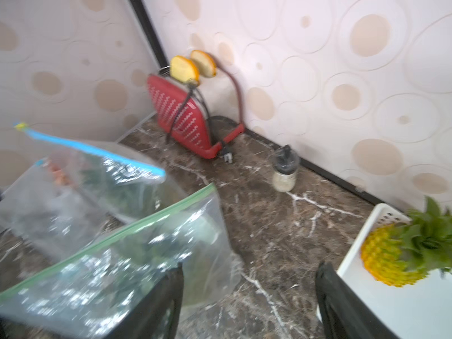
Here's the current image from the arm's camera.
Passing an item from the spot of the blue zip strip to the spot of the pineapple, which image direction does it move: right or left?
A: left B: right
B
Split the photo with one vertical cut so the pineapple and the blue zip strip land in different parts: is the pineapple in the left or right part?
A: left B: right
B
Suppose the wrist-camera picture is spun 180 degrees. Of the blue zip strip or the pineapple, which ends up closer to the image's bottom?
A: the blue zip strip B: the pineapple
A
